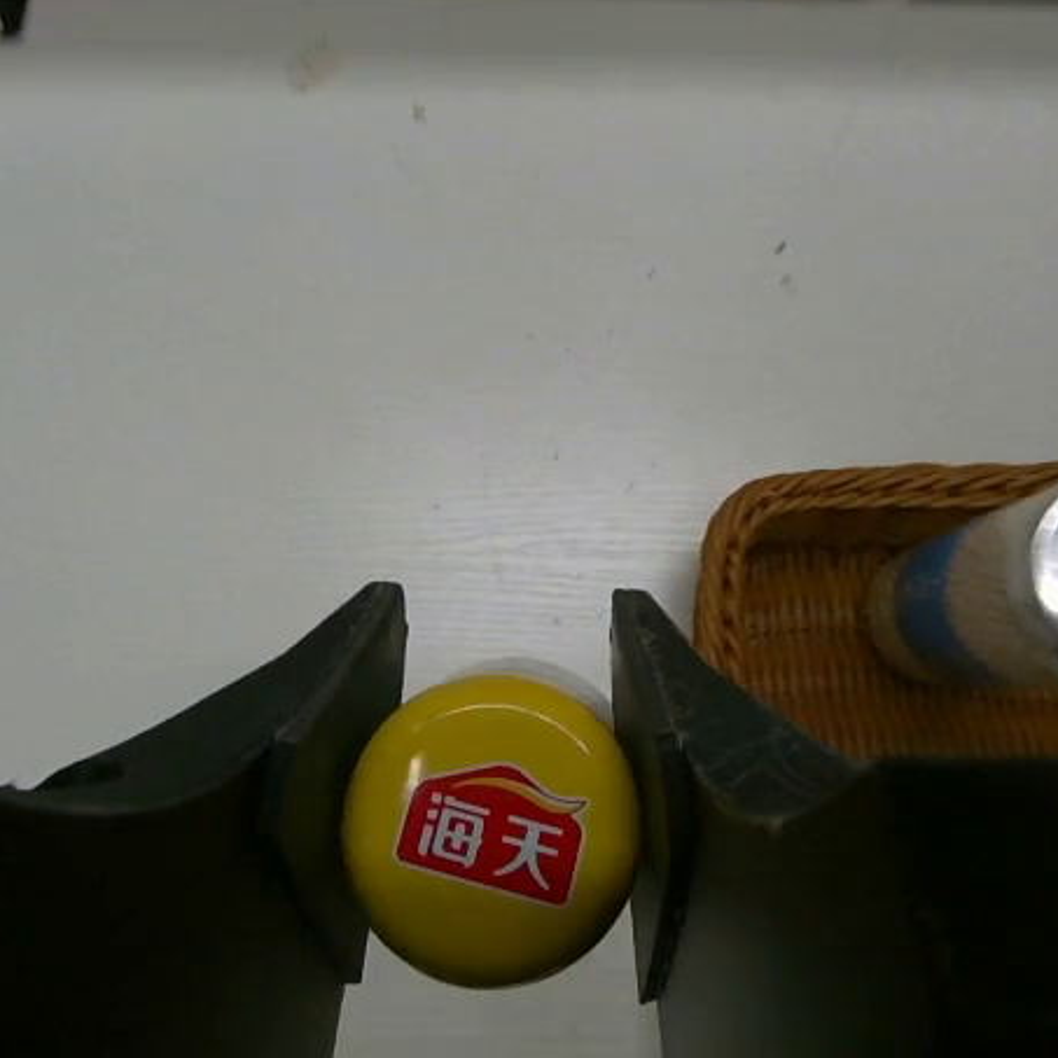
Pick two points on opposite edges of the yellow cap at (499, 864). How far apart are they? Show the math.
Actual size ≈ 3.1 cm
Opposite edges: (454, 680), (528, 980)
Size in pixels = sqrt((528 - 454)^2 + (980 - 680)^2) = 309 px
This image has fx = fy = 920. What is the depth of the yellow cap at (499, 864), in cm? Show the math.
Distance = focal length * actual size / size in pixels = 920 * 3.1 / 309 = 9.2 cm
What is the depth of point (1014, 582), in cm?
25.2
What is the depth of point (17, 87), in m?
0.464
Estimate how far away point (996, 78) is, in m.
0.468
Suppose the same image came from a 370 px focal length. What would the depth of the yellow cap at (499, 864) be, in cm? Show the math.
Distance = focal length * actual size / size in pixels = 370 * 3.1 / 309 = 3.7 cm
